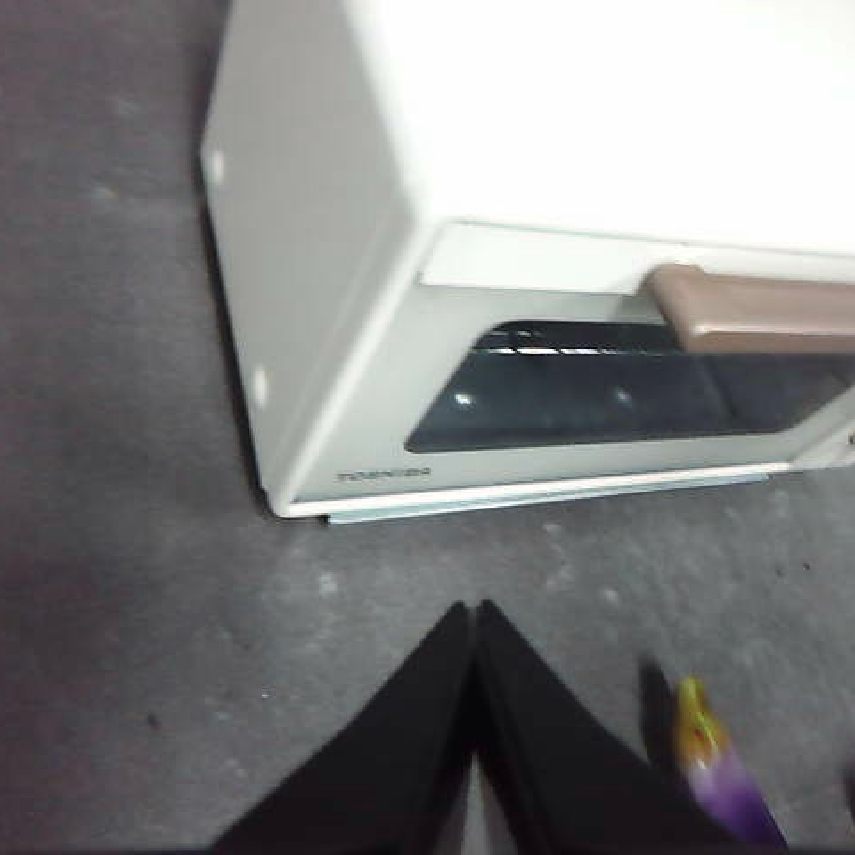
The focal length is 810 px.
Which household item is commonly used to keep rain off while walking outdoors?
An umbrella

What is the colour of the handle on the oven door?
Pinkish brown

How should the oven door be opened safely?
Grasp the handle and pull gently

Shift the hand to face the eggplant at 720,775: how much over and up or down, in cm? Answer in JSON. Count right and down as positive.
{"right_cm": 10.6, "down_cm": 19.7}

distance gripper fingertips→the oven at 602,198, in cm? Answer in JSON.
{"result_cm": 14.0}

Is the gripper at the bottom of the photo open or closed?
The gripper appears to be closed.

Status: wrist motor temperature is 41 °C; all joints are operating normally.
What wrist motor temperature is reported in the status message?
41 °C

